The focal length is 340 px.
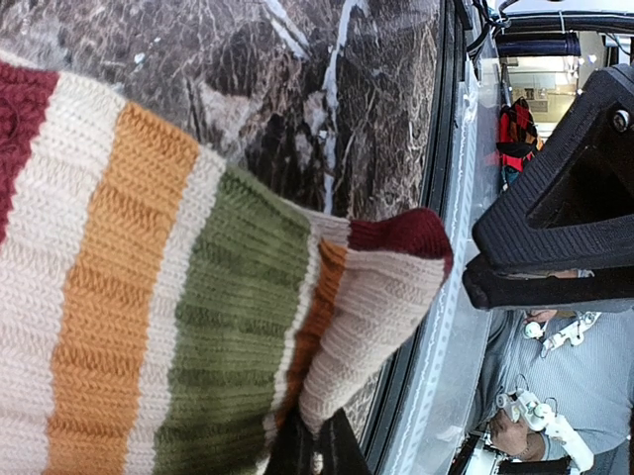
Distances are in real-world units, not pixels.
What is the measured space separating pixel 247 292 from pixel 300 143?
0.048 meters

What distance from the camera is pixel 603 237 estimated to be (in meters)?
0.066

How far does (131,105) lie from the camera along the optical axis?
0.143 ft

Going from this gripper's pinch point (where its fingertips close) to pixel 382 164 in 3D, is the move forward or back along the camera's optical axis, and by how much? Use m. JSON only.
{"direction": "forward", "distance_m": 0.047}

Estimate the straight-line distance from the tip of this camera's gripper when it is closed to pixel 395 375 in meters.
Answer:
0.097

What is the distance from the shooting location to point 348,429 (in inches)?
2.83

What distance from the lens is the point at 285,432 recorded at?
0.234 feet

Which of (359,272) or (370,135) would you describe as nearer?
(359,272)

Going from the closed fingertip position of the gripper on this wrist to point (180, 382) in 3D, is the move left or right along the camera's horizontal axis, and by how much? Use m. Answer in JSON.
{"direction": "left", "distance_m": 0.024}

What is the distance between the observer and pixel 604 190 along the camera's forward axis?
9.4 cm

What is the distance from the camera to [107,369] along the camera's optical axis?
0.043m

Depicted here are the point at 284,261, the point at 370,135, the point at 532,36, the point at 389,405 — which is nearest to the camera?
the point at 284,261

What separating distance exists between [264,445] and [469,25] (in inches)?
15.29

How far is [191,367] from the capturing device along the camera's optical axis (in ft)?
0.181

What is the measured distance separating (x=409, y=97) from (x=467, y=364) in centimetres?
34.5

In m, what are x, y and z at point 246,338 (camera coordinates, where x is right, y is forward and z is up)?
(-0.013, 0.066, -0.020)

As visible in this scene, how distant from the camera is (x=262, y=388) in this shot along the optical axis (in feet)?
0.228

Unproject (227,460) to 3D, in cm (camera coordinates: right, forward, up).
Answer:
(-1.8, 6.2, -4.8)

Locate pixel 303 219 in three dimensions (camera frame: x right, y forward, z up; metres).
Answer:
(-0.001, 0.079, 0.005)

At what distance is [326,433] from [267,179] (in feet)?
0.211

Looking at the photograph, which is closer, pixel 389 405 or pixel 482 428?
pixel 389 405

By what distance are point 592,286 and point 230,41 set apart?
13.6cm

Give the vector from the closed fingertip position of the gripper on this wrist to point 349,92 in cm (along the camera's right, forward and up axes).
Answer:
(1.2, 2.2, 10.4)

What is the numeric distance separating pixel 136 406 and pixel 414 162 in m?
0.162

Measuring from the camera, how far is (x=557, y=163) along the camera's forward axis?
7.8cm

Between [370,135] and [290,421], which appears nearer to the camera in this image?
[290,421]

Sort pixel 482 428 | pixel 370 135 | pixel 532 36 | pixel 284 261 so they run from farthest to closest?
pixel 482 428 > pixel 532 36 > pixel 370 135 > pixel 284 261
